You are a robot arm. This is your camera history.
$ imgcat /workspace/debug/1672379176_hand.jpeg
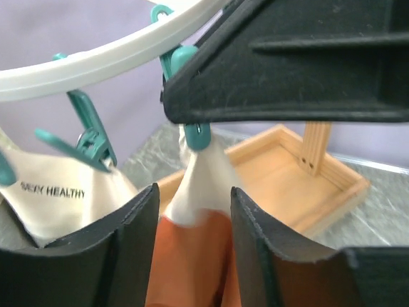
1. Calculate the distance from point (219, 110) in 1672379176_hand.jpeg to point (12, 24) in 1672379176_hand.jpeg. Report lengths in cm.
48.6 cm
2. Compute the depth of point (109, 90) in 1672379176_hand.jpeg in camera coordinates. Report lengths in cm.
59.5 cm
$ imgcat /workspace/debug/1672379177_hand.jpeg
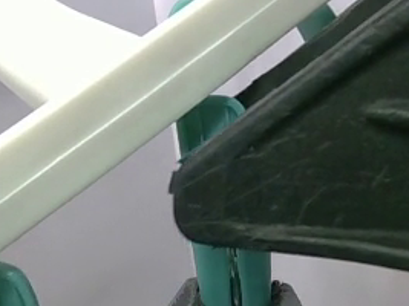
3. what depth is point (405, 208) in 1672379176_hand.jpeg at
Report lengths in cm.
50.4 cm
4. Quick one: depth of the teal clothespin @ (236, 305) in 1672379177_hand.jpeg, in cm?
12.2 cm
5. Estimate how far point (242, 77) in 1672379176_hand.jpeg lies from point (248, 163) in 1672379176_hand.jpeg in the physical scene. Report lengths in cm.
52.7 cm
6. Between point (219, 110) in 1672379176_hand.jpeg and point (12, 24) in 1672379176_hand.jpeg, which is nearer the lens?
point (219, 110) in 1672379176_hand.jpeg
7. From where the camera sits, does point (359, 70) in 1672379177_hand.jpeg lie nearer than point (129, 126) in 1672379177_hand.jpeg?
yes
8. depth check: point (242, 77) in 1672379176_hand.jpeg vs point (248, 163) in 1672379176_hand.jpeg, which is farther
point (248, 163) in 1672379176_hand.jpeg
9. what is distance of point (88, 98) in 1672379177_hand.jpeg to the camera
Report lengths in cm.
10.9 cm
